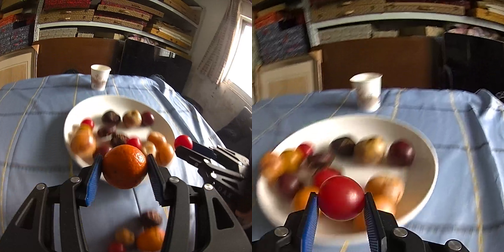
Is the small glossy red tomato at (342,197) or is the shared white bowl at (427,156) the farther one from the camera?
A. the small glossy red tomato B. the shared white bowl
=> B. the shared white bowl
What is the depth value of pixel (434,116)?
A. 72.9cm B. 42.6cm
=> B. 42.6cm
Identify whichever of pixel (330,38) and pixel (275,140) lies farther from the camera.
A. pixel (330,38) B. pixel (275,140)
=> A. pixel (330,38)
